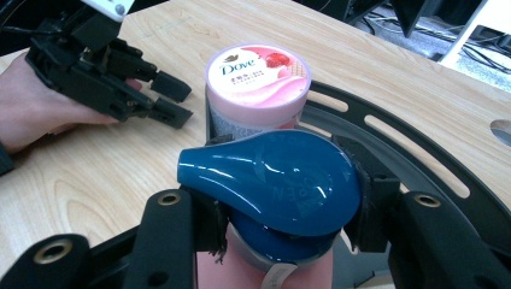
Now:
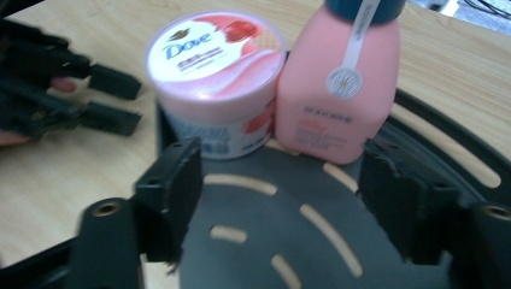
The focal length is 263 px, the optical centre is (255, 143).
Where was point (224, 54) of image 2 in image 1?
[265, 76]
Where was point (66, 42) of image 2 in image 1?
[141, 53]
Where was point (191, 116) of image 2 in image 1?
[237, 117]
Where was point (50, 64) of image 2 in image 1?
[128, 70]
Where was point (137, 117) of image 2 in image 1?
[190, 114]
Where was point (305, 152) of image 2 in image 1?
hidden
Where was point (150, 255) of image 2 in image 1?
on the gripper
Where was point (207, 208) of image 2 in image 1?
hidden
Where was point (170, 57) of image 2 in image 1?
[225, 73]
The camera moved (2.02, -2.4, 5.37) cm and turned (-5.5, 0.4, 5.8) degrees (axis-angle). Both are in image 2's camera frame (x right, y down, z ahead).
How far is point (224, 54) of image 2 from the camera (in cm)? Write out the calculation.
Same point in image 1: (265, 76)
Lens distortion: small
Without the rotation = (265, 76) rotated by (5.5, -0.4, -5.8) degrees = (255, 48)
Shift in x = 255 − 224 = 31 px
Pixels from centre = 255 − 255 = 0 px
Depth = (focal length × move right − pixels from centre × move ahead) ÷ shift = (263 × 2.02 − 0 × 5.37) ÷ 31 = (531.26 − 0) ÷ 31 = 531.26 ÷ 31 = 17.1 cm
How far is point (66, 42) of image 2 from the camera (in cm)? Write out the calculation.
Same point in image 1: (141, 53)
Lens distortion: small
Without the rotation = (141, 53) rotated by (5.5, -0.4, -5.8) degrees = (124, 36)
Shift in x = 124 − 66 = 58 px
Pixels from centre = 124 − 255 = -131 px
Depth = (focal length × move right − pixels from centre × move ahead) ÷ shift = (263 × 2.02 − (-131) × 5.37) ÷ 58 = (531.26 − (-703.47)) ÷ 58 = 1234.73 ÷ 58 = 21.3 cm
